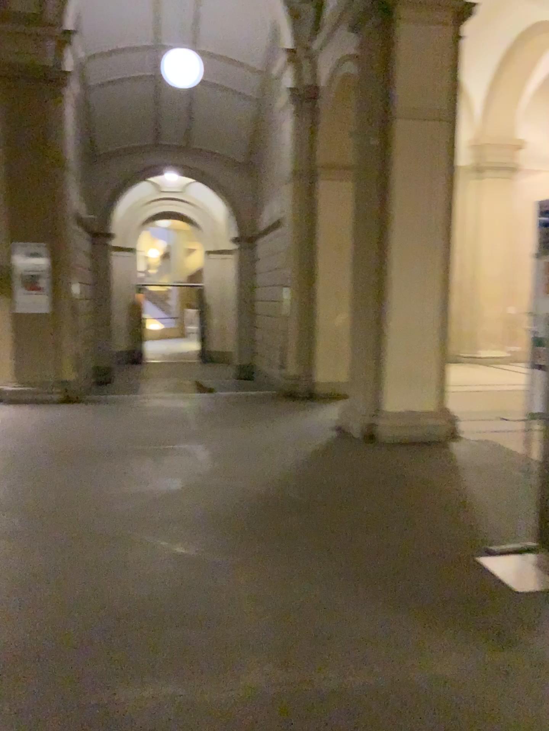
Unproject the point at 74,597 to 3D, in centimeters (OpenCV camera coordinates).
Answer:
(-92, 111, 283)

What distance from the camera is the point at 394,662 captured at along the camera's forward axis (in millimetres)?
2365

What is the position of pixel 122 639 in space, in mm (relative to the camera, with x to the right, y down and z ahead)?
(-614, 1153, 2490)

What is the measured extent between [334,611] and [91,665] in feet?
3.46

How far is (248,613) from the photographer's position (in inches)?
106

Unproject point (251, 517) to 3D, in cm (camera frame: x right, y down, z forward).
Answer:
(-14, 102, 390)

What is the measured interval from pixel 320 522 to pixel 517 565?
120 centimetres

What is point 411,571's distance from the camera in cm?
316

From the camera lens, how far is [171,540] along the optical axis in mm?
3506

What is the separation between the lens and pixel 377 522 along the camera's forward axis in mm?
3822

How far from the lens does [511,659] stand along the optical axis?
240cm

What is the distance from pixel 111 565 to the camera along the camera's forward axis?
315 cm

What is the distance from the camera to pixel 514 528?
3.77 meters

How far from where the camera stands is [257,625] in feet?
8.57

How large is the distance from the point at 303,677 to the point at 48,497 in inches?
100
